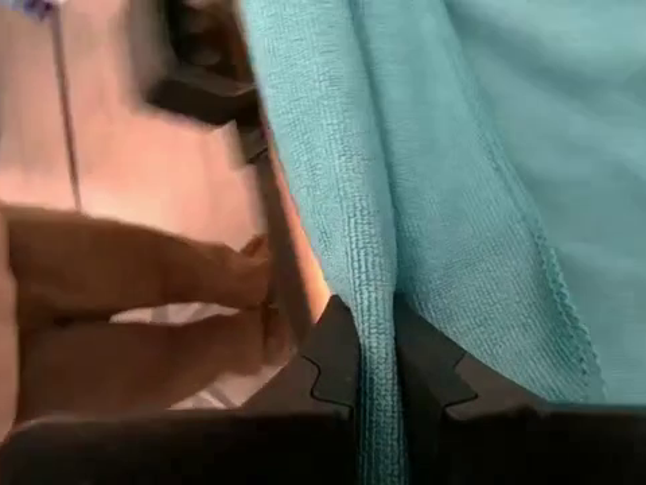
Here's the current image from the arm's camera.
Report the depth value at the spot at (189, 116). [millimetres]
194 mm
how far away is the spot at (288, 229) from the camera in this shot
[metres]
0.183 m
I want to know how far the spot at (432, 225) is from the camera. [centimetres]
11.6 cm
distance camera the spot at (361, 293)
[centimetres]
9.4 cm
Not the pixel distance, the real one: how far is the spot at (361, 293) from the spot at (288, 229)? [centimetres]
9.4 cm
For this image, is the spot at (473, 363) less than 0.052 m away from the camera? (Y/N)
N
